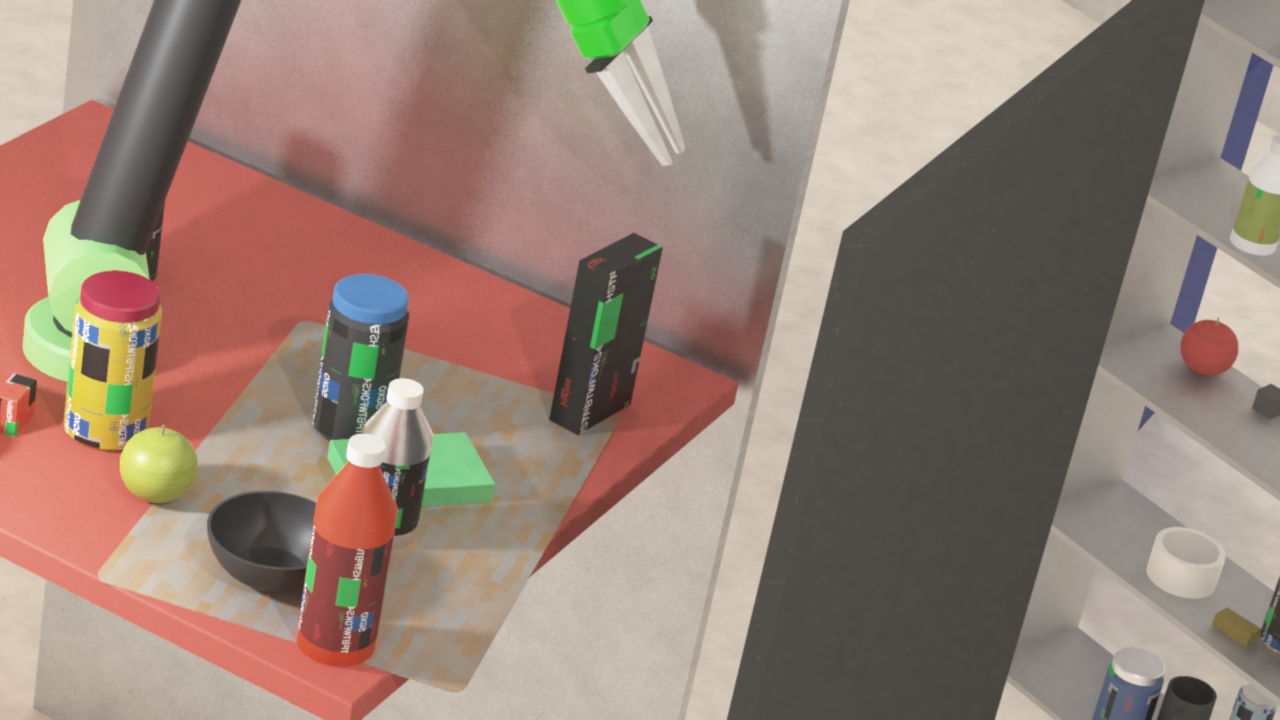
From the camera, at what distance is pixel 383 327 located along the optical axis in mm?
2879

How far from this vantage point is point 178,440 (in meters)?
2.794

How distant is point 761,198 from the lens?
3.101 m

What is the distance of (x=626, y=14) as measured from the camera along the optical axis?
9.652 feet

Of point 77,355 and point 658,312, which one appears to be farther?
point 658,312

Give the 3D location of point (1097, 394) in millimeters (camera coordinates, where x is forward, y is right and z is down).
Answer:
(4167, 601, 45)

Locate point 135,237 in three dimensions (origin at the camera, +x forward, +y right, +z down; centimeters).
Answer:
(291.3, -46.3, -11.2)

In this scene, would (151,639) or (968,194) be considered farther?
(151,639)

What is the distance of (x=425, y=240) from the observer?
332.3 cm

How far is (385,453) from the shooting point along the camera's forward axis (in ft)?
9.065

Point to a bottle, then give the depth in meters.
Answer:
(348,560), 2.600 meters

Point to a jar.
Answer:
(112, 359)

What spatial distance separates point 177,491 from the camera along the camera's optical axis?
2.791 m

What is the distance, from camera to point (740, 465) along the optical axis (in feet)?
10.666

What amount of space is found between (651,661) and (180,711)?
26.87 inches

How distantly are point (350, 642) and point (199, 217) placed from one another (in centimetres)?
76.0

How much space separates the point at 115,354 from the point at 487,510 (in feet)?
1.197

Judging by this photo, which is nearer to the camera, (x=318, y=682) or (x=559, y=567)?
(x=318, y=682)

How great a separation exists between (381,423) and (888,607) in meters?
0.475
